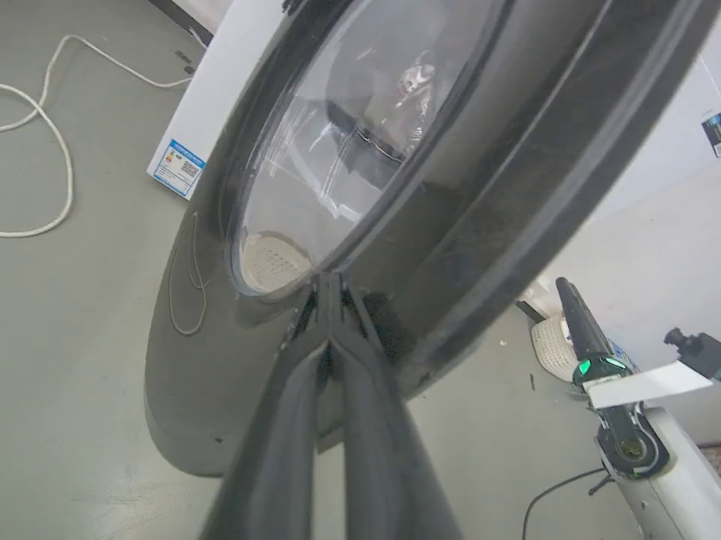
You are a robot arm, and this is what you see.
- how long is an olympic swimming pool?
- an olympic swimming pool is 50 metres long.
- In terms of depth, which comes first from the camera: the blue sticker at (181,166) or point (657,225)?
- It looks like the blue sticker at (181,166) is nearer.
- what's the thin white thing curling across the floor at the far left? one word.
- cable
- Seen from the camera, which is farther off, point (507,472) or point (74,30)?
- Point (507,472), by depth.
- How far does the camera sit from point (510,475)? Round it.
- It's 108 centimetres away.
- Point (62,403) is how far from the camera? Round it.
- 47 centimetres or so.
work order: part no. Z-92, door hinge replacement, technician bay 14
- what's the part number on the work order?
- the part number is Z-92.
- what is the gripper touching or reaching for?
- it's right up against the dark rim of a round, see-through door.
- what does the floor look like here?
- it's a smooth, plain grey-green floor.
